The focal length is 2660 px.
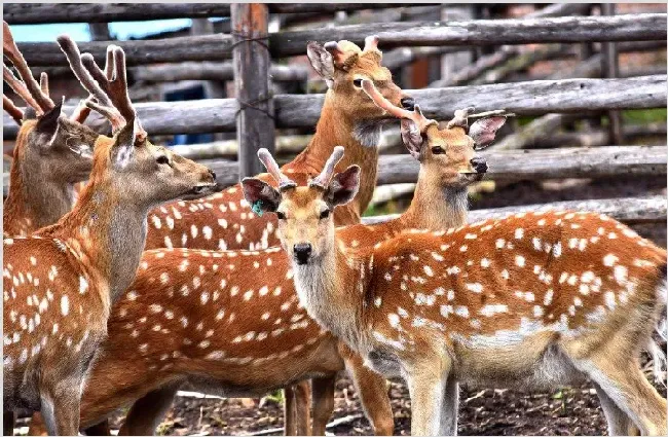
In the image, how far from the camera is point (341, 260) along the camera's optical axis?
1194 cm

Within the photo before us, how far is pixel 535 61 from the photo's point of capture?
28219 mm

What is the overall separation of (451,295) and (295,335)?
1.40 m

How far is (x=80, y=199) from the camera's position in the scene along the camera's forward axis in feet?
40.1

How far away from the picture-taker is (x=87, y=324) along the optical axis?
453 inches

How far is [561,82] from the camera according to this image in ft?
57.0

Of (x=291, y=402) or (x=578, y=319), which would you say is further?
(x=291, y=402)

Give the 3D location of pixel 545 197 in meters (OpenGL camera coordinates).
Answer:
(1.85, 0.18, -23.31)

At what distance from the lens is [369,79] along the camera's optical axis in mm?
14477

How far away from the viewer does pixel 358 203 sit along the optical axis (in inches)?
579

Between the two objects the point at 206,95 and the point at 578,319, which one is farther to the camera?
the point at 206,95

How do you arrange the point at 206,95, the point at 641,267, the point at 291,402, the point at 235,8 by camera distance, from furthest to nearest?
1. the point at 206,95
2. the point at 235,8
3. the point at 291,402
4. the point at 641,267

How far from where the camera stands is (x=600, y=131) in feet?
85.1

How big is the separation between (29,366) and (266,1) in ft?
20.1

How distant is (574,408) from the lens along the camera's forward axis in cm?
1487

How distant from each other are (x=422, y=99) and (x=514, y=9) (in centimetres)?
1710

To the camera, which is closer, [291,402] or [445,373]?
[445,373]

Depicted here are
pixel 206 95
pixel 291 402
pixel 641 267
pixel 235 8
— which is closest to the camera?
pixel 641 267

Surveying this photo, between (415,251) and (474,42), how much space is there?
569cm

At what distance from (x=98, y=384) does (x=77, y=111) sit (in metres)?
2.57

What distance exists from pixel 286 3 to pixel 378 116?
2.92 meters

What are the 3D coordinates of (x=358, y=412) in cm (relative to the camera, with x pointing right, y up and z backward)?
(14, -114, -1560)

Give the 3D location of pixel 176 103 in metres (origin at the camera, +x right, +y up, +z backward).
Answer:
(-1.04, 0.76, -17.53)
